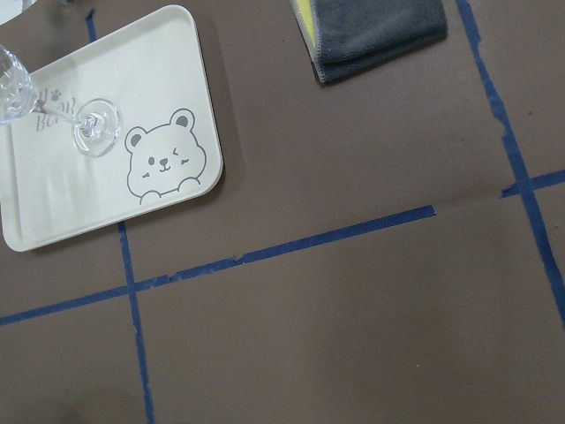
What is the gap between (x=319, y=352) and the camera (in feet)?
1.225

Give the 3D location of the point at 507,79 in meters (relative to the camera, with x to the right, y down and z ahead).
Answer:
(0.190, -0.111, 0.346)

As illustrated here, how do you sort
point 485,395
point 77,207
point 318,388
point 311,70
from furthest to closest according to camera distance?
point 77,207
point 311,70
point 318,388
point 485,395

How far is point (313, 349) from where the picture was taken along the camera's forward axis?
37.6 cm

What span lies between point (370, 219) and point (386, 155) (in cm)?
6.0

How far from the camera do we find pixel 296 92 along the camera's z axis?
16.13 inches

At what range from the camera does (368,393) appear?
0.355 m

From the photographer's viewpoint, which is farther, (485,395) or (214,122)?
(214,122)

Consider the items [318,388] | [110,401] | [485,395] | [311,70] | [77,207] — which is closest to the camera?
[485,395]

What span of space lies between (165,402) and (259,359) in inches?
4.56

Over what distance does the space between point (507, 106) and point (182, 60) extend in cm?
33.3

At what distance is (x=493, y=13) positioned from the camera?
355 mm

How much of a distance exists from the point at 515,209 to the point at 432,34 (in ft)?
0.558

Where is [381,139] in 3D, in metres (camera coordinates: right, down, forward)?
(0.090, -0.066, 0.376)

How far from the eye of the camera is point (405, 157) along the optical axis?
367 millimetres

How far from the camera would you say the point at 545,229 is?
32.4 cm

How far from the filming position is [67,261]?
48.4cm

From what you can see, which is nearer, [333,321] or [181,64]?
[333,321]

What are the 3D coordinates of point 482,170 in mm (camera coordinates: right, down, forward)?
(168, -34, 344)

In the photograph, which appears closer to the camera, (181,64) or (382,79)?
(382,79)

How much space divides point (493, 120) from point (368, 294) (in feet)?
0.601

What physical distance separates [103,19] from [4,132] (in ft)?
0.652

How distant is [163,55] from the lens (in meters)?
0.468
